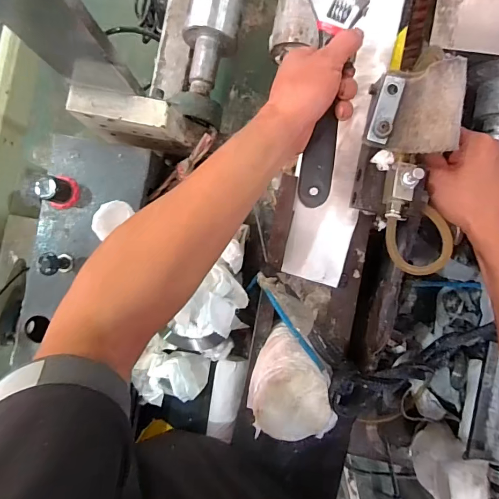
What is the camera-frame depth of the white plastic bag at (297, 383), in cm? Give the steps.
Edge pixels: (282, 323), (282, 440)
Physical span across the line of sight ≈ 12.6 cm
Span in the image = 440 − 323 = 117 px
Focal length ≈ 380 px
Distance from the camera = focal length × physical span ÷ span in the image = 380 × 12.6 ÷ 117 = 40.9 cm
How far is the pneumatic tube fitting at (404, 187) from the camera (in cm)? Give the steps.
Edge pixels: (400, 162), (400, 219)
Physical span across the line of sight ≈ 5.4 cm
Span in the image = 219 − 162 = 57 px
Distance from the camera = focal length × physical span ÷ span in the image = 380 × 5.4 ÷ 57 = 36.0 cm
